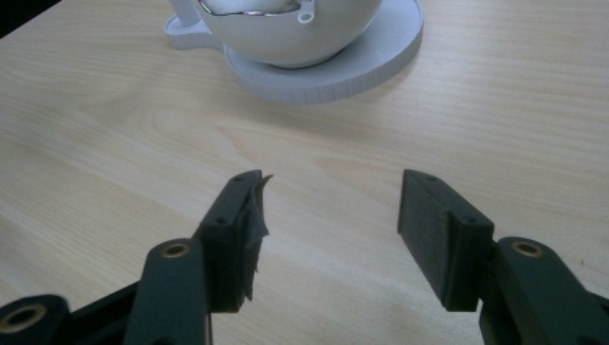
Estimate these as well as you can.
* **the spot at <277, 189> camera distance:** 189 millimetres
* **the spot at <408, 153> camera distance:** 185 millimetres
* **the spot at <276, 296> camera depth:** 151 millimetres
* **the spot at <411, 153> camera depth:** 185 millimetres
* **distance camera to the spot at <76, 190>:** 224 millimetres
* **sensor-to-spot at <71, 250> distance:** 193 millimetres
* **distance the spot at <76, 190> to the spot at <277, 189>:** 153 millimetres
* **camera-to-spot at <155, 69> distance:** 302 millimetres
